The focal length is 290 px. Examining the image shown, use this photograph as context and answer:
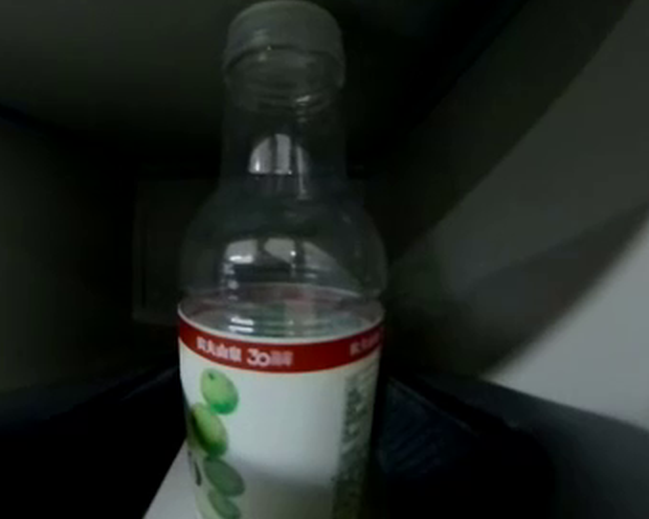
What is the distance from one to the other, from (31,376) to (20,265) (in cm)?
8.2

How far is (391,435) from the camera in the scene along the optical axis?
8.2 centimetres

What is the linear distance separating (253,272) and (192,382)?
3.4 centimetres

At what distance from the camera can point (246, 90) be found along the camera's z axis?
0.075m

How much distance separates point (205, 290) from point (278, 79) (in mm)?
64

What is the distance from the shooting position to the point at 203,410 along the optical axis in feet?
0.221

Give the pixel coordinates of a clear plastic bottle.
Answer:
[276,383]

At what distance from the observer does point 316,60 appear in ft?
0.249

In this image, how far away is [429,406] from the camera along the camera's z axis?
66 mm

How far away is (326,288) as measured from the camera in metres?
0.071

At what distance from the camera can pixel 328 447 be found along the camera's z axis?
69mm

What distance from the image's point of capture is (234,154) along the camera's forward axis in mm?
77

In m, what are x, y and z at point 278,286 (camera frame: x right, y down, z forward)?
(-0.011, 0.006, 0.068)

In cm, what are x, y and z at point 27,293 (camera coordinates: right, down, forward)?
(-20.2, 3.1, 14.0)

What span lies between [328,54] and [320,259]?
0.063 m
